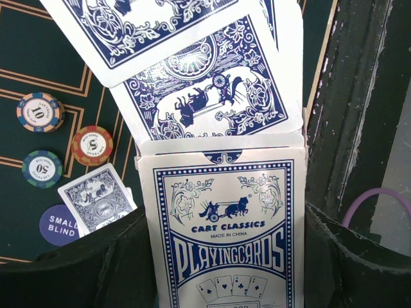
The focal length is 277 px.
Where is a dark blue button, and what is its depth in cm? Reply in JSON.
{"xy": [58, 224], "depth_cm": 30.3}
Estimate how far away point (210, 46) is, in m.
0.100
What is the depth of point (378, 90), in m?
0.338
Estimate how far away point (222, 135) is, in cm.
10.5
